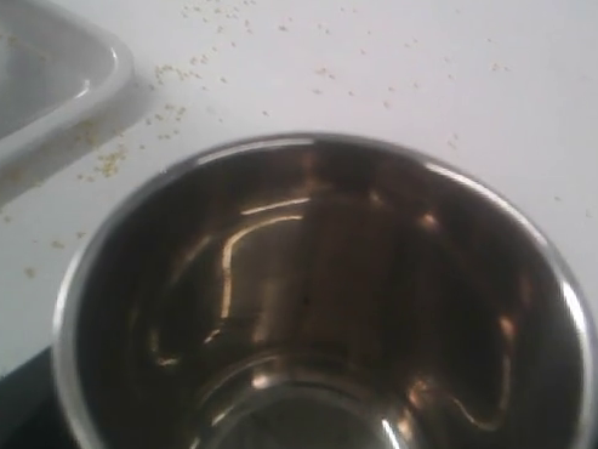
Straight-line distance, point (20, 220) to point (533, 211) in centimetres? A rough figure will do. Just the number.
18
Straight-line distance, point (584, 46) to point (445, 100) in centimetres? A rough figure will do. Just the number.
11
Straight-line distance, point (586, 231) to point (52, 197) in centimetres? A rough figure will do. Just the number.
19
Along the viewing direction, how far away is point (584, 46) in centimetres? A rough figure will do. Just the number.
32
Is the distance from the camera to point (169, 111) greater than the distance to point (20, 220)?
yes
Let me know the depth of point (586, 231). Use centimetres. A rough figure will do. Just the number.
22
Could you estimate how far point (533, 211) is from the camera in centimetres? A rough figure will do. Just the number.
22
Which is farther out, point (445, 100) or point (52, 197)?
point (445, 100)
